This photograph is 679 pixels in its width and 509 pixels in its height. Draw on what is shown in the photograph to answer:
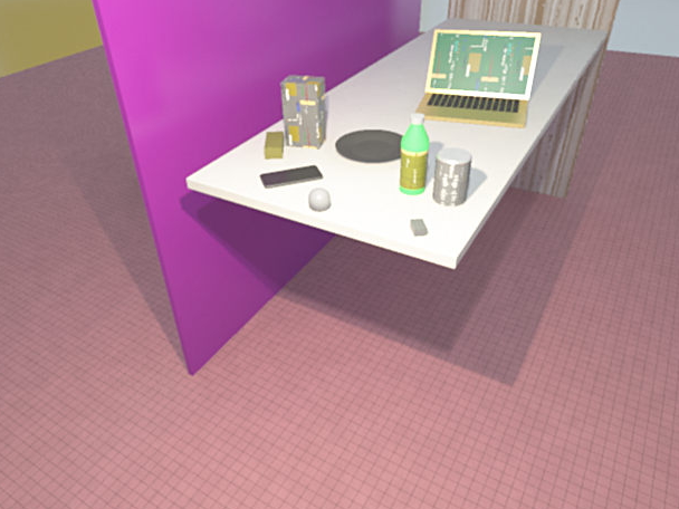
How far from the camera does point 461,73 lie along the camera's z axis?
1.708 meters

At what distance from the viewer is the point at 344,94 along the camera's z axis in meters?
1.779

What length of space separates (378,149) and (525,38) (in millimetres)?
629

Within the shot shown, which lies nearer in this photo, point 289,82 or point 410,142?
point 410,142

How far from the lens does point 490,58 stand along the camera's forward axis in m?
1.679

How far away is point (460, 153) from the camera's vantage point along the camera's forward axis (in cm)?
114.9

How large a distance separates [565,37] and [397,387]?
159.5 cm

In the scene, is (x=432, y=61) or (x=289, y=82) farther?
(x=432, y=61)

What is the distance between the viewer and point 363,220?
114.6 centimetres

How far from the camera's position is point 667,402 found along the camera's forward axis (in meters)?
1.763

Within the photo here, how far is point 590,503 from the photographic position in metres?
1.489

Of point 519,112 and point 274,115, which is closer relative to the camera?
point 519,112

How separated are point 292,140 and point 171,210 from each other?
40.9cm

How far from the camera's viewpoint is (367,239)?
1.124 meters

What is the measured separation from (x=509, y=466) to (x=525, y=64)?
1190mm

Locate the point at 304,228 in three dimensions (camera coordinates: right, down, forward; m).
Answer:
(-0.151, -0.111, 2.257)

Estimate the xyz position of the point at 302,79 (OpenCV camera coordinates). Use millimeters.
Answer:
(-97, -448, 1369)
